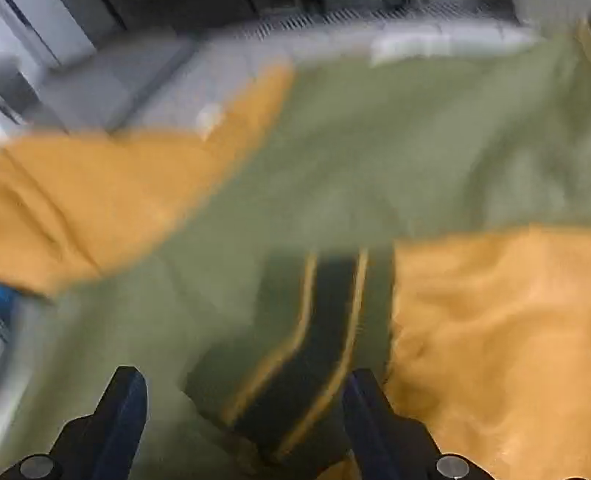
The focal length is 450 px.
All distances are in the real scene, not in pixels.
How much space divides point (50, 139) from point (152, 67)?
1.872 meters

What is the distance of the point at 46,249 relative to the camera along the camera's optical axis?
20.8 centimetres

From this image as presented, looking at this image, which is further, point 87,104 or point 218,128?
point 87,104

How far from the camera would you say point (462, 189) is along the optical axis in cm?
19.6

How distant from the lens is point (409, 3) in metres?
1.383

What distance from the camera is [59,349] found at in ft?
0.609

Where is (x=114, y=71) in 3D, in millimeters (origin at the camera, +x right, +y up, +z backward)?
(-906, 873, -2084)

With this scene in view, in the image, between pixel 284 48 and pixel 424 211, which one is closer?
pixel 424 211

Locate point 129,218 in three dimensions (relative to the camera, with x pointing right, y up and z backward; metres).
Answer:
(-0.082, 0.011, -0.214)

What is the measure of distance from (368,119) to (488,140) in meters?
0.066

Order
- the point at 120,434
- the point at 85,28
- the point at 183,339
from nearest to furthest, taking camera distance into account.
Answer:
1. the point at 120,434
2. the point at 183,339
3. the point at 85,28

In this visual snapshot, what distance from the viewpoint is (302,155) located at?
232mm

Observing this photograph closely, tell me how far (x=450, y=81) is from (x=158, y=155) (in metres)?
0.169

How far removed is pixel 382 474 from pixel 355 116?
7.76 inches

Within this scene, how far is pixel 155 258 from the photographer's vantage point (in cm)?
20.6

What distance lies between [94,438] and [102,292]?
0.129m

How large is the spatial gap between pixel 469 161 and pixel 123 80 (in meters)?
2.083

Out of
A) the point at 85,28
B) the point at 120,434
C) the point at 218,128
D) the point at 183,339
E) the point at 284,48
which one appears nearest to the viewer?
the point at 120,434

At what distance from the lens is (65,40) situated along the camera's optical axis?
239.4cm

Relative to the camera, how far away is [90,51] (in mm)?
2450

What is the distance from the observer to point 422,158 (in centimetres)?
21.2

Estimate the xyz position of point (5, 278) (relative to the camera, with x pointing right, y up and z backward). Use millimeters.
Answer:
(-151, -19, -202)
